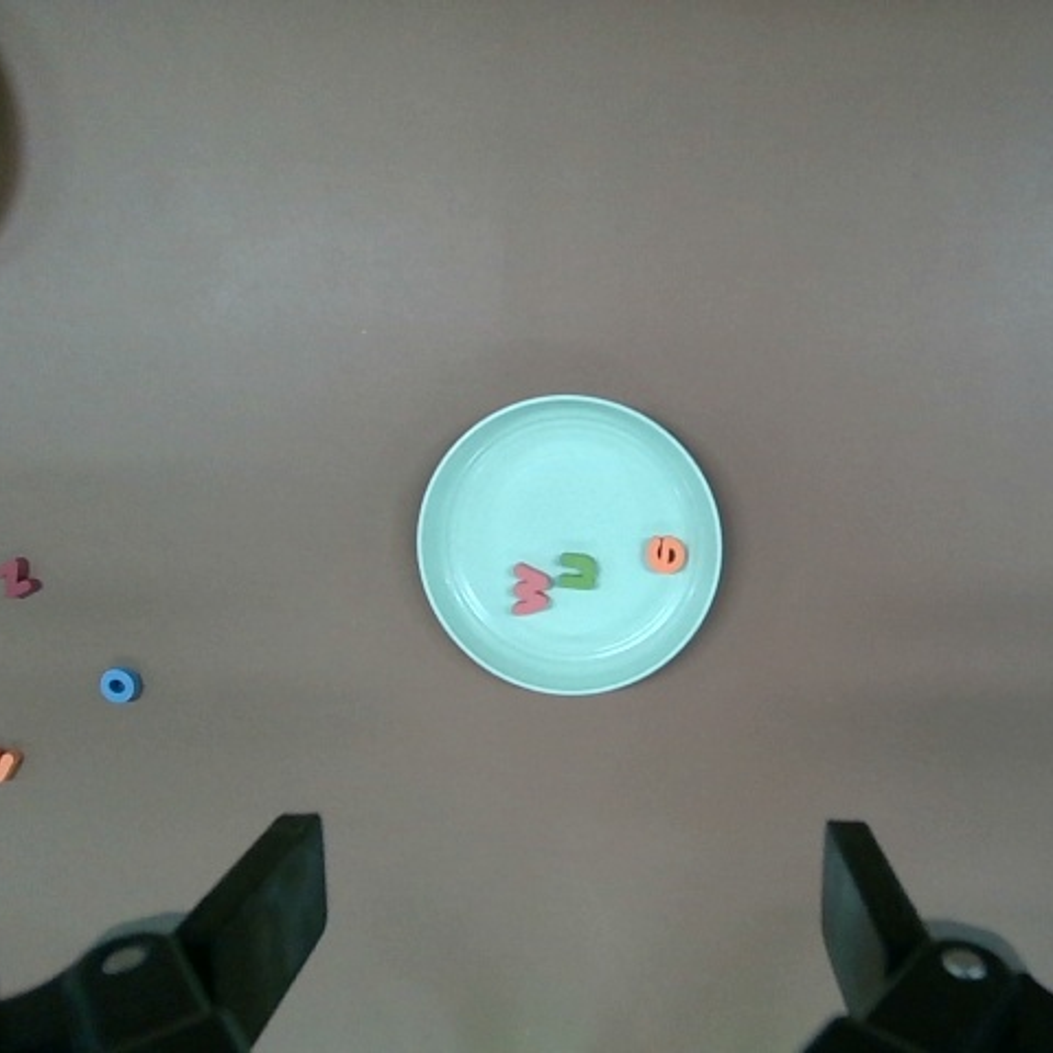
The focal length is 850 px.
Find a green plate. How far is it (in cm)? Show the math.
Location: (567, 453)
Endpoints: (417, 546), (722, 546)
Size in the image = 722 - 417 = 305 px
Physical size ≈ 20.0 cm
Depth = focal length × physical size / size in the image = 850 × 20.0 / 305 = 55.7 cm
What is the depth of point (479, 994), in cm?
63.9
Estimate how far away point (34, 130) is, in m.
0.55
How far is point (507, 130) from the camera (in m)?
0.54
